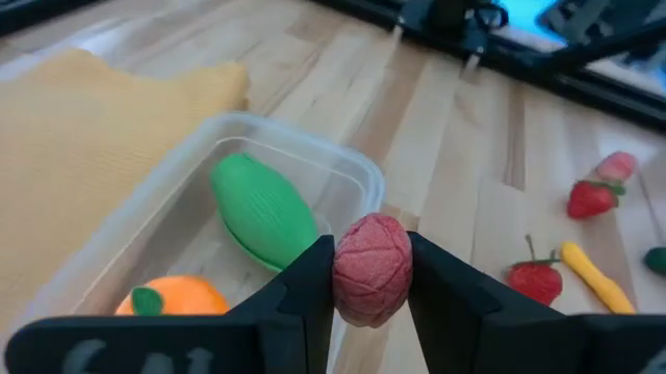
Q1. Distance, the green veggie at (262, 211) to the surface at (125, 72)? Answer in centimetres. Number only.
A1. 22.7

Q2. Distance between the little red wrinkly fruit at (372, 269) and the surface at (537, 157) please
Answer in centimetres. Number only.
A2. 33.5

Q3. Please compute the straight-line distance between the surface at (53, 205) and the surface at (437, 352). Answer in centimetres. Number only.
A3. 21.2

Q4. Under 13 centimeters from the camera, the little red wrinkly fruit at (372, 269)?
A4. Yes

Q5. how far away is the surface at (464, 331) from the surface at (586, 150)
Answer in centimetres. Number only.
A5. 41.3

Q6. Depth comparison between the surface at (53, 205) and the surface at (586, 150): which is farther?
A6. surface at (586, 150)

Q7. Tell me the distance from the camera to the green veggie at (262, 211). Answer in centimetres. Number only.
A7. 19.3

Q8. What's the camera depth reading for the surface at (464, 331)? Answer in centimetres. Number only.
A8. 6.4

